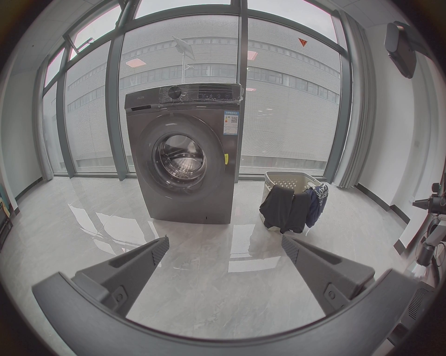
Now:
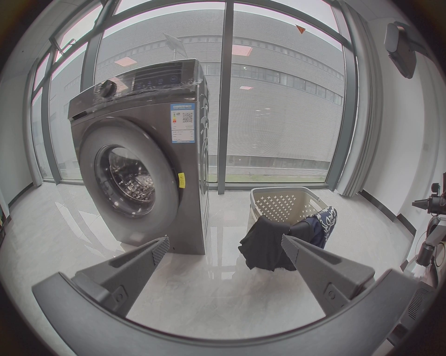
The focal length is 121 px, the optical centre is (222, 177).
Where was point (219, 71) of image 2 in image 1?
[236, 81]
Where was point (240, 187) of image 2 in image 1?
[251, 178]
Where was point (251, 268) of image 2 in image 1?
[268, 227]
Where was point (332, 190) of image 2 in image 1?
[330, 182]
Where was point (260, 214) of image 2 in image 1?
[274, 184]
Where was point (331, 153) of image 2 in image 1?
[329, 150]
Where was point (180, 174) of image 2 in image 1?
[225, 155]
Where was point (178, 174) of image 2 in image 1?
[224, 155]
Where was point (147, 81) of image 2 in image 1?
[209, 94]
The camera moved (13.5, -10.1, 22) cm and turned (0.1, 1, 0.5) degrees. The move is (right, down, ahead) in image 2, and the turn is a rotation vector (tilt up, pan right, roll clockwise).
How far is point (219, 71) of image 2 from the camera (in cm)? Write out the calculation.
In image 1: (236, 81)
Lens distortion: too large to triangulate
Estimated depth ~ 77.8 cm
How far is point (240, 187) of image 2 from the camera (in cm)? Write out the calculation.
In image 1: (251, 178)
Lens distortion: small
With the camera's turn undone = (251, 178) rotated by (-0.1, -1, -0.5) degrees = (249, 178)
Disparity in x = 249 - 240 = 9 px, too small to triangulate
Estimated depth ~ 124.1 cm
